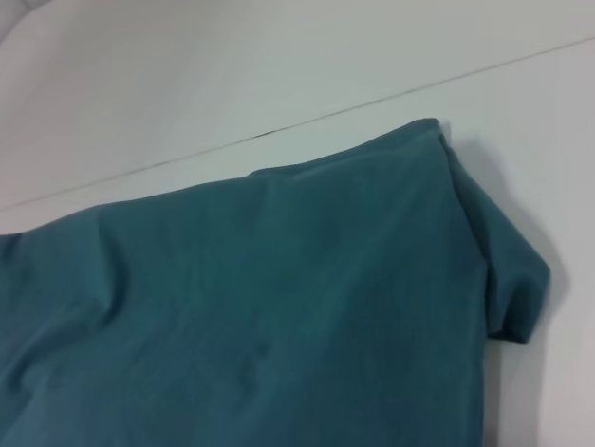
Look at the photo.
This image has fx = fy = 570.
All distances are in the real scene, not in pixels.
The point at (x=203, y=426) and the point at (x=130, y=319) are 10.4 cm apart.
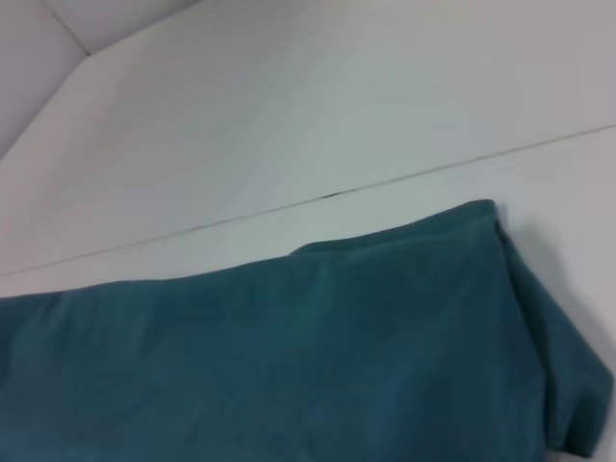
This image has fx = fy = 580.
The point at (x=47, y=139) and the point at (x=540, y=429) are 88.0 cm apart.
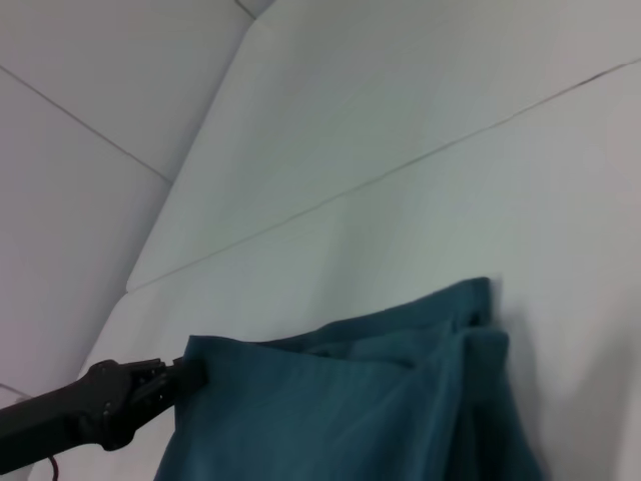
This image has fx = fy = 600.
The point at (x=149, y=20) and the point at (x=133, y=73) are 10.3 cm apart.
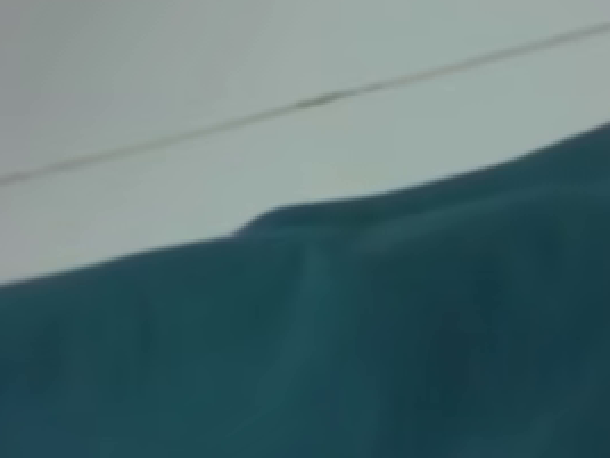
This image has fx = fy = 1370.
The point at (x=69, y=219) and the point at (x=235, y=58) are 8.0 cm apart.
